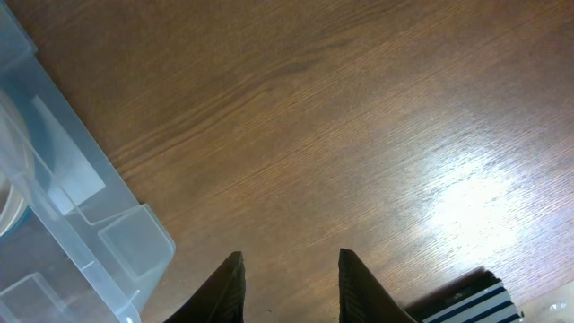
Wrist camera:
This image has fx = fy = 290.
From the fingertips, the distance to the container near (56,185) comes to 14 inches.
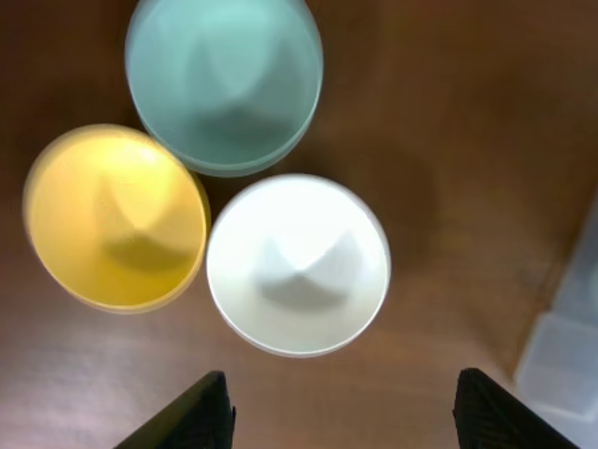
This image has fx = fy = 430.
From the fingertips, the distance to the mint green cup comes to 11 inches.
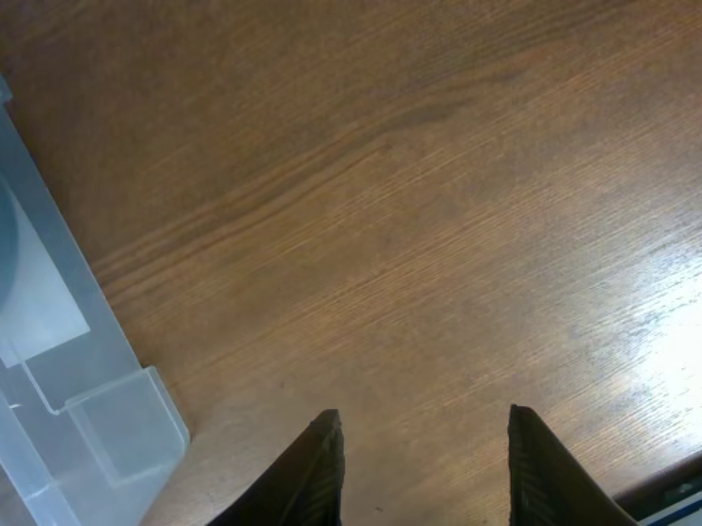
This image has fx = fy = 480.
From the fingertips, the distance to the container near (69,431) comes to 15 inches.
